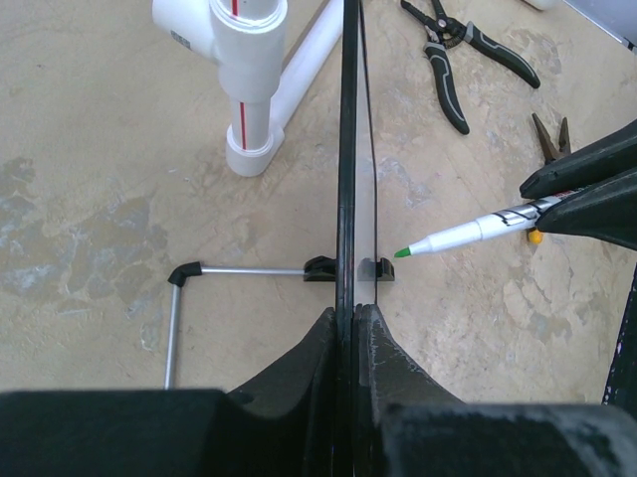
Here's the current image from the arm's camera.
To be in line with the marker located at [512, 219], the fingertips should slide 6 centimetres right.
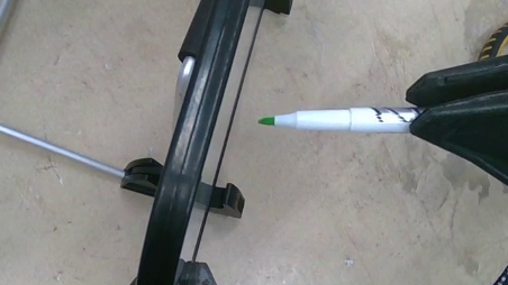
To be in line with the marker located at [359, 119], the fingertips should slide 7 centimetres right.
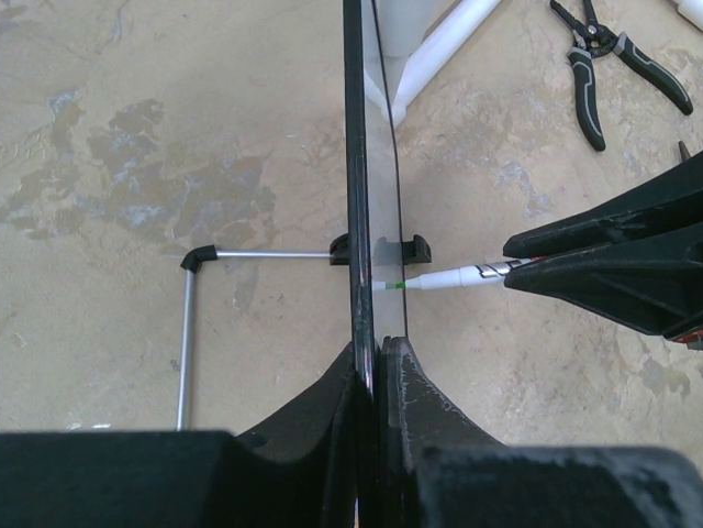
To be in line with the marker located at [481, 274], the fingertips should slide 5 centimetres right.
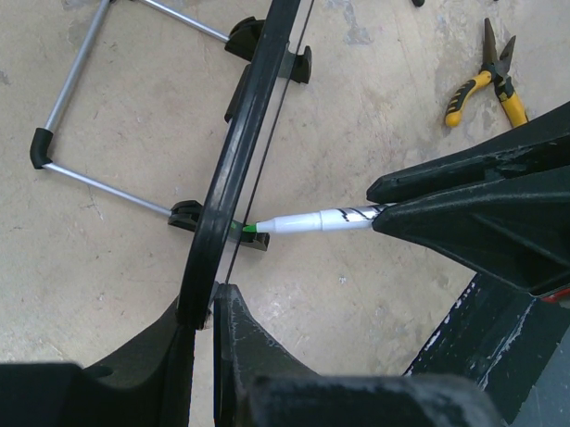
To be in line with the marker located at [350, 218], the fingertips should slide 6 centimetres right.
